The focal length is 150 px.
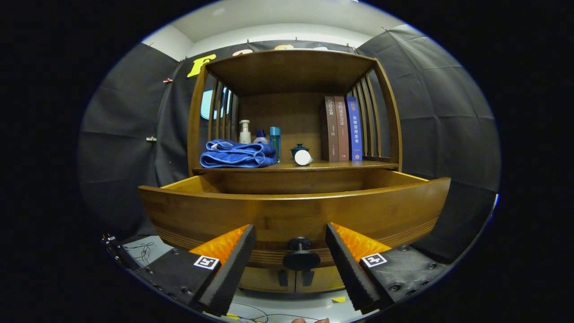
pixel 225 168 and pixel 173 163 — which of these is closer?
pixel 225 168

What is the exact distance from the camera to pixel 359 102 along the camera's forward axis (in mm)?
475

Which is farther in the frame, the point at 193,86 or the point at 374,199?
the point at 193,86

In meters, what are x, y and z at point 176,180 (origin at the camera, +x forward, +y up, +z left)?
(0.933, -0.119, 0.938)

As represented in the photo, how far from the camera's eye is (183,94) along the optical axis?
0.854 meters

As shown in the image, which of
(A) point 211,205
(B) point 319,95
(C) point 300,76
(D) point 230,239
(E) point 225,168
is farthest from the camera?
(B) point 319,95

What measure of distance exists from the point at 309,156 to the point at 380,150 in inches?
9.54

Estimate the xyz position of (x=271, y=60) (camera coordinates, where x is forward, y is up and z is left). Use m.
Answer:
(0.332, 0.375, 0.056)

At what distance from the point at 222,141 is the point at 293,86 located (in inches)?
16.19

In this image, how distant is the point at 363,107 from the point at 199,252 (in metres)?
0.617

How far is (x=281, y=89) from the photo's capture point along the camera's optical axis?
57.2cm

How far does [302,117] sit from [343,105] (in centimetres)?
21.9

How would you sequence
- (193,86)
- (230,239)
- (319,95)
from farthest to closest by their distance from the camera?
(193,86)
(319,95)
(230,239)

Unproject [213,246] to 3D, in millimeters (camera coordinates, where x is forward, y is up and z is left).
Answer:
(89, -71, 61)

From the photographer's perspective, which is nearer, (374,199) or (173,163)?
(374,199)

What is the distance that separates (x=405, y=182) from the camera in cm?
23.6

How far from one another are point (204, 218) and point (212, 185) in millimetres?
242

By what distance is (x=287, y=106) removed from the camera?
62.2cm

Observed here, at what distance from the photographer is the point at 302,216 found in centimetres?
14.6

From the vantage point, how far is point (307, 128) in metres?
0.632

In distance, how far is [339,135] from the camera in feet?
1.550

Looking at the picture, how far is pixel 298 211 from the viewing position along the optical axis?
145 mm

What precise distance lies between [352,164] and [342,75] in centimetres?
38.8
